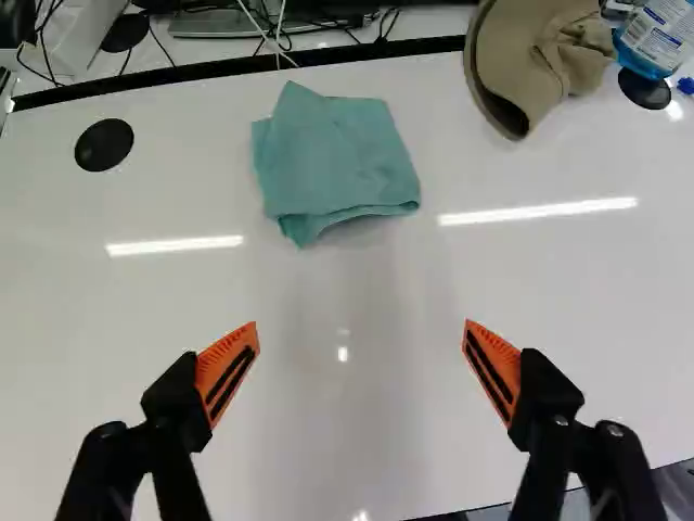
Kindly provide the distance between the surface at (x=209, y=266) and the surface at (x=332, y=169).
approximately 194 millimetres
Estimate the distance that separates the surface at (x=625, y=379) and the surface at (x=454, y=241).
approximately 250 millimetres
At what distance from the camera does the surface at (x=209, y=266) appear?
approximately 323 millimetres
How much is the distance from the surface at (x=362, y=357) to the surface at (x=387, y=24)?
approximately 508 millimetres
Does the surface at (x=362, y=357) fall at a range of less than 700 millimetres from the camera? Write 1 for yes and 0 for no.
1
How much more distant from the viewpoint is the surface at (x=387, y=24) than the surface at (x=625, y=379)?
approximately 116 millimetres
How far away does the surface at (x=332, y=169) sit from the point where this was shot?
approximately 307 millimetres
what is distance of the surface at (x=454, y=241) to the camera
approximately 331 millimetres
